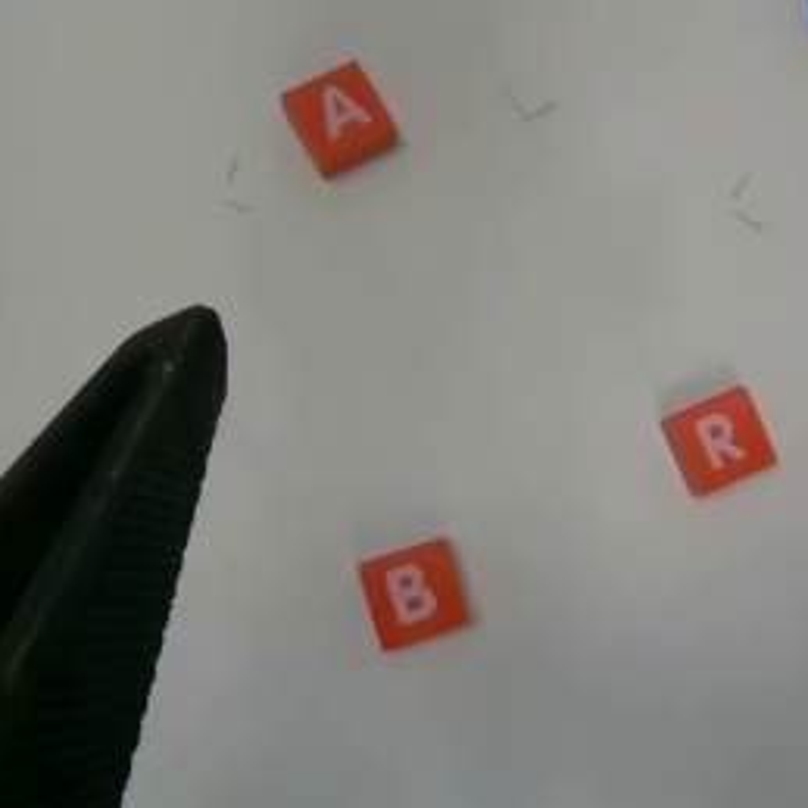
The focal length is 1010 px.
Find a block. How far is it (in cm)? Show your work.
Position in the image: (338, 116)
Edge pixels: (321, 79), (361, 160)
Size in the image = √((361 − 321)² + (160 − 79)²) = 90 px
Actual size ≈ 3.1 cm
Distance = focal length × actual size ÷ size in the image = 1010 × 3.1 ÷ 90 = 34.8 cm
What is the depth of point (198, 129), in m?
0.353
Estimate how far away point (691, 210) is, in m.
0.374
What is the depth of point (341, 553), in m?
0.334
